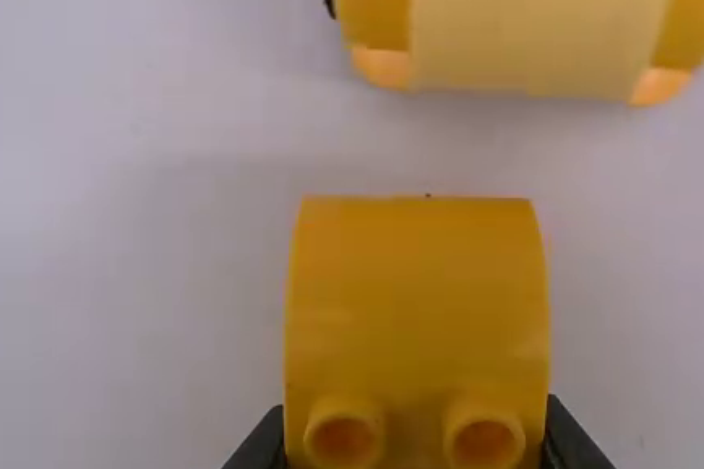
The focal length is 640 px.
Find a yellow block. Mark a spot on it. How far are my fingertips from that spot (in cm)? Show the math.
Where the fingertips would meet: at (409, 437), depth ~ 9.5 cm
Yellow block: at (416, 327), depth ~ 7.9 cm
Ahead = object depth - fingertip depth = 7.9 - 9.5 = -1.6 cm
Right of the fingertips ~ 0.1 cm
Down from the fingertips ~ -2.0 cm
Total distance = sqrt(ahead**2 + right**2 + down**2) = sqrt((-1.6)**2 + 0.1**2 + (-2.0)**2) = 2.6 cm
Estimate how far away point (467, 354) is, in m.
0.079
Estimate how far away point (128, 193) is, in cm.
12.1
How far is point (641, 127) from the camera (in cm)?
11.3
